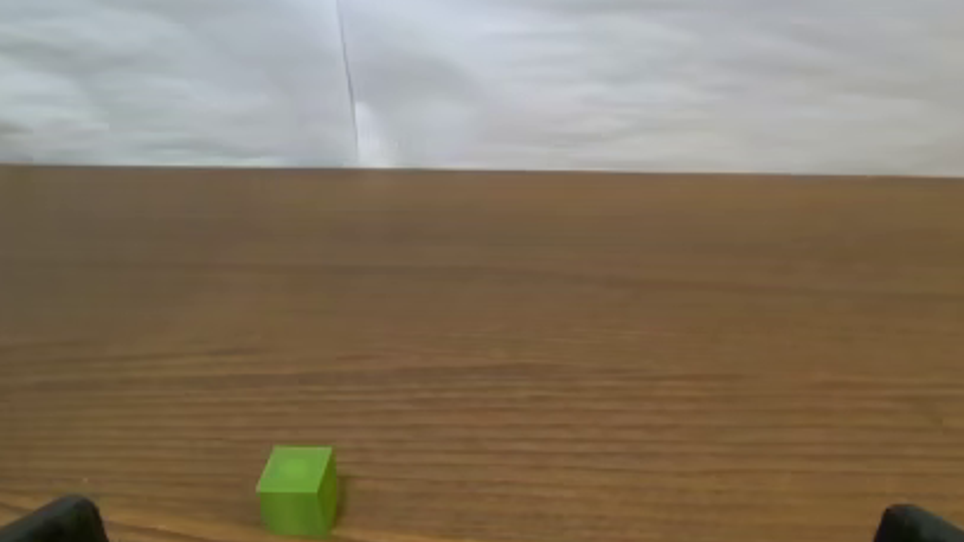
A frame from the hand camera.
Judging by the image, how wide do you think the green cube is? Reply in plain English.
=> The width of the green cube is 0.03 m.
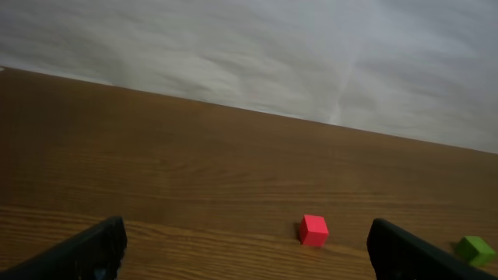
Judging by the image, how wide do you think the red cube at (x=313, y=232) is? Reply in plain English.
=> The width of the red cube at (x=313, y=232) is 0.03 m.
